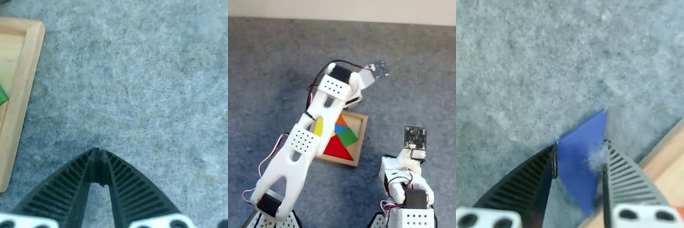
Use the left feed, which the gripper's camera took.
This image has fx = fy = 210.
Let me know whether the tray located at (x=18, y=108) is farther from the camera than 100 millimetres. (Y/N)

Y.

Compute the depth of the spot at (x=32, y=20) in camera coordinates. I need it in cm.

Estimated at 15.6 centimetres.

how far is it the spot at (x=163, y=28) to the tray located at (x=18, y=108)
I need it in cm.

About 11.6 centimetres.

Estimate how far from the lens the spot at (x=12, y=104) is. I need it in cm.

It's about 14.3 centimetres away.

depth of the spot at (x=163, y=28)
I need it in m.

About 0.156 metres.

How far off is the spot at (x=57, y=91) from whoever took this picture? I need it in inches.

The camera is 6.0 inches from the spot at (x=57, y=91).

